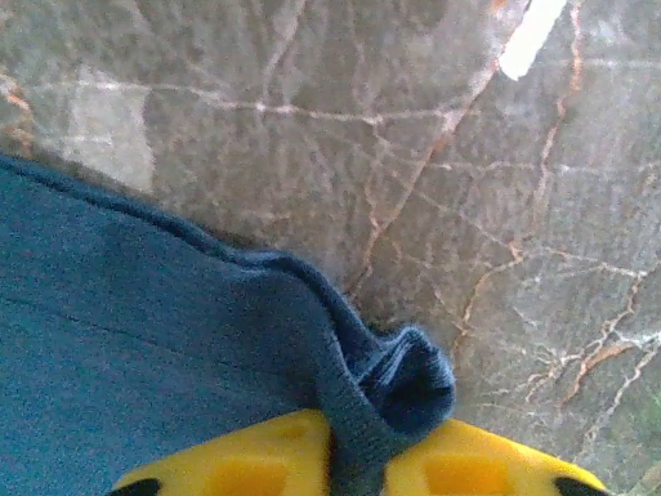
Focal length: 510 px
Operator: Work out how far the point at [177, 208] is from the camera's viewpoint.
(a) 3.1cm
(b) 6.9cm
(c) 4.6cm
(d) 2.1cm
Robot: b
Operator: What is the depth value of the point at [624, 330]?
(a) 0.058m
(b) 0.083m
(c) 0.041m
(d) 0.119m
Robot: b
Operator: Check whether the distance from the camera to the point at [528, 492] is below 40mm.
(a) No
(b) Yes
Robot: a
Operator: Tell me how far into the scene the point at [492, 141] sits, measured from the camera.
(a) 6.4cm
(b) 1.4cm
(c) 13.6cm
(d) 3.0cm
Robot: a
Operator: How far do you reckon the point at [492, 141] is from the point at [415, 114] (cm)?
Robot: 1.1cm
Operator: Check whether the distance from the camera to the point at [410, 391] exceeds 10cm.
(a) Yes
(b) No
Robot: b
